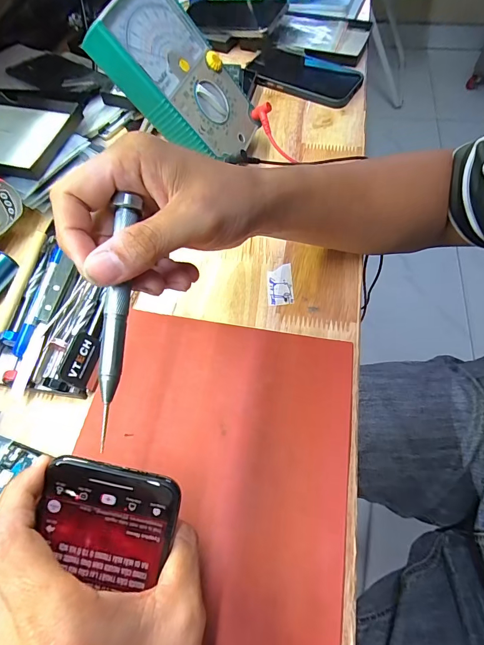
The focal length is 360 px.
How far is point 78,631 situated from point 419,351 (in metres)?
1.265

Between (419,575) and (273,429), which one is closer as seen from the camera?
(273,429)

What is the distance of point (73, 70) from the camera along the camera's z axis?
483 millimetres

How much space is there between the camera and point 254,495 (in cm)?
24.5

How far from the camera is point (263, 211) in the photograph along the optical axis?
8.59 inches

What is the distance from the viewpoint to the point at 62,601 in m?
0.140

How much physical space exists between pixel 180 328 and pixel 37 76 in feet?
1.331

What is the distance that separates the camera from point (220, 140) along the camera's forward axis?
35.6 centimetres

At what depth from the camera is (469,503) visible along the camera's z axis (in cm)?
39.9

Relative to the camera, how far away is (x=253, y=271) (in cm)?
33.6

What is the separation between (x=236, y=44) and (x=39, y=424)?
22.30 inches

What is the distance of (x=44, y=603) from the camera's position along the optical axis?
138mm

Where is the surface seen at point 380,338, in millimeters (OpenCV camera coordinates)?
(477, 54, 1236)

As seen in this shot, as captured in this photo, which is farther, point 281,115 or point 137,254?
point 281,115

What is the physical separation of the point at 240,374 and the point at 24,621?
182mm

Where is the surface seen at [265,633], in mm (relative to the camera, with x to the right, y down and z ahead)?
(13, 179, 213)

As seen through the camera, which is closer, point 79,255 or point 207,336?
point 79,255

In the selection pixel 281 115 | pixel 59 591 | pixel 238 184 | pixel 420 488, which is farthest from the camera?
pixel 281 115

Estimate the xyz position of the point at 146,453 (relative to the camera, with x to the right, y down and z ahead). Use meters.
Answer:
(-0.068, 0.093, 0.260)

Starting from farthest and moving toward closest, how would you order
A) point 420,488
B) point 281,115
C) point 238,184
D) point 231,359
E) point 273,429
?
point 281,115
point 420,488
point 231,359
point 273,429
point 238,184

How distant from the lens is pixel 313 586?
22.3 centimetres

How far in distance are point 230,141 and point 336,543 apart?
36.0 centimetres

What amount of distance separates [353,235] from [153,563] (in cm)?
25.4
